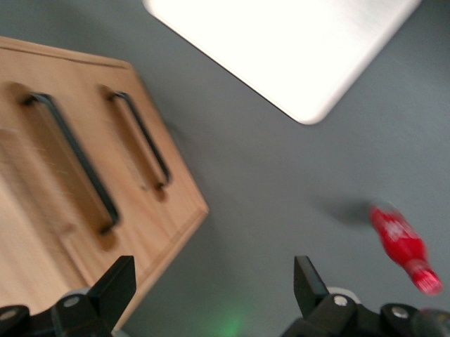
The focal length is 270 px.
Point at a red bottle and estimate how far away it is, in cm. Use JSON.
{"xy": [403, 246], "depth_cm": 38.1}
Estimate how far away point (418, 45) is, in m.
0.42
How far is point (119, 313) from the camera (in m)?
0.12
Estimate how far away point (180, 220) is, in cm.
47.7
